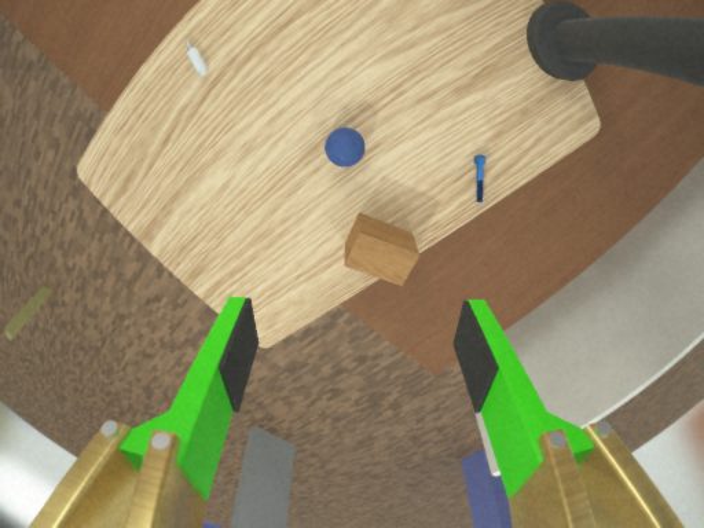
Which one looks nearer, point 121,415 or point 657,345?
point 657,345

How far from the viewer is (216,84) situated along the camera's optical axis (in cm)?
30.1

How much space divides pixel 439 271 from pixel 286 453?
1.867 m

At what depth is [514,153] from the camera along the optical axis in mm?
341

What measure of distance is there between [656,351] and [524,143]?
393 mm

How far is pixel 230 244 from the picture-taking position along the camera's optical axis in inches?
15.79

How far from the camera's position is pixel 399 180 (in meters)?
0.361

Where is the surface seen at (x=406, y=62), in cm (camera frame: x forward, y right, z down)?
(29.4, 5.3, -19.8)

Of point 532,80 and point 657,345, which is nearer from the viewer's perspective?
point 532,80

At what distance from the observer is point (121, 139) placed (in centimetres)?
32.4

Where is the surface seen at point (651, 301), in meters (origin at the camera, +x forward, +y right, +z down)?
(0.425, 0.509, 0.064)

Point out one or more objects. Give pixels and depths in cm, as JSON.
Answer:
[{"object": "plug", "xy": [195, 59], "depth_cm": 27.6}, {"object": "ball", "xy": [344, 147], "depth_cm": 30.4}, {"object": "bolt", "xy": [480, 176], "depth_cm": 34.7}, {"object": "block", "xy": [380, 249], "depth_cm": 34.8}]

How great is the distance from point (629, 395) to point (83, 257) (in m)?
1.830

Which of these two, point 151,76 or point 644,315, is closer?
point 151,76

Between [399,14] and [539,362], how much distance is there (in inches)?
23.14

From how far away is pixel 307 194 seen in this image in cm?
36.9

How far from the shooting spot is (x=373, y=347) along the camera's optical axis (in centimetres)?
144.2

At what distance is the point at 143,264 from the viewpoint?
121.9 centimetres
